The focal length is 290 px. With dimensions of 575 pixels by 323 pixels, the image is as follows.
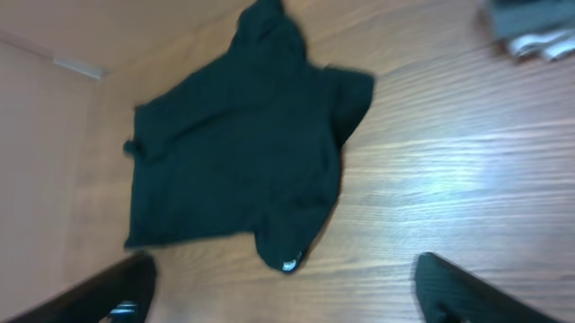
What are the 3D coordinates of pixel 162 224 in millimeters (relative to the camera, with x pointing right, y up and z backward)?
(-278, -147, -658)

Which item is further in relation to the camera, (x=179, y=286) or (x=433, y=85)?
(x=179, y=286)

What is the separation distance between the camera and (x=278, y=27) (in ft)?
1.880

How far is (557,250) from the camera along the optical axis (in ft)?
1.008

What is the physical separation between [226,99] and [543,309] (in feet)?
1.906

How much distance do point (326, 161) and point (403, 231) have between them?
0.482 ft

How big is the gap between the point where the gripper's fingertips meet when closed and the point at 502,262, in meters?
0.351

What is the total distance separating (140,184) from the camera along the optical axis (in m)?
0.731

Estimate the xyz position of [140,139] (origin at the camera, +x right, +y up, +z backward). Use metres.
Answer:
(-0.378, 0.054, -0.761)

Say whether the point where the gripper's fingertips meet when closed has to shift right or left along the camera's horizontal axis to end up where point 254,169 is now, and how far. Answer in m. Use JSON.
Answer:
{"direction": "left", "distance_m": 0.056}

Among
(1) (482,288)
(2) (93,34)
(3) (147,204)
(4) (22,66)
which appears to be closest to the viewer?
(1) (482,288)

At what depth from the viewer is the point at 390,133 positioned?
1.398 ft

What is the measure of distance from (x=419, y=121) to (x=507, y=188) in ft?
0.437

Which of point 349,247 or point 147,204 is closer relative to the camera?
point 349,247

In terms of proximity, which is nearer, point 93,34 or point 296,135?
point 296,135

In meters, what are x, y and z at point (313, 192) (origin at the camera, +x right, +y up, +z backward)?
(0.044, -0.051, -0.460)

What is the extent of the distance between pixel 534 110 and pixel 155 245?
0.711 metres

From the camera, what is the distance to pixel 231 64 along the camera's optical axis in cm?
63.8

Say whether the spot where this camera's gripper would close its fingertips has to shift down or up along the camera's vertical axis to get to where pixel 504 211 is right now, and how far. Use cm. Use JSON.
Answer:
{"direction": "down", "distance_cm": 2.5}

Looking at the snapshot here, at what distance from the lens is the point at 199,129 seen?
0.655m

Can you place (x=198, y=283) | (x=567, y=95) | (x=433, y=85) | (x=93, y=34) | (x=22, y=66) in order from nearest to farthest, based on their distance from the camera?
(x=567, y=95) → (x=433, y=85) → (x=198, y=283) → (x=93, y=34) → (x=22, y=66)

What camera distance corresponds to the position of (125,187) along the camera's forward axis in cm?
76.6

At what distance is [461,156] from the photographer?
0.372 metres

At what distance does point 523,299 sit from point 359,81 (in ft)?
1.133

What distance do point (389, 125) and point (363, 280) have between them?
226 millimetres

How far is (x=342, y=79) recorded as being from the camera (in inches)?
18.92

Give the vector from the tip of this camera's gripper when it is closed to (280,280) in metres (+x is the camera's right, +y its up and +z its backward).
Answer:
(-0.007, -0.161, -0.378)
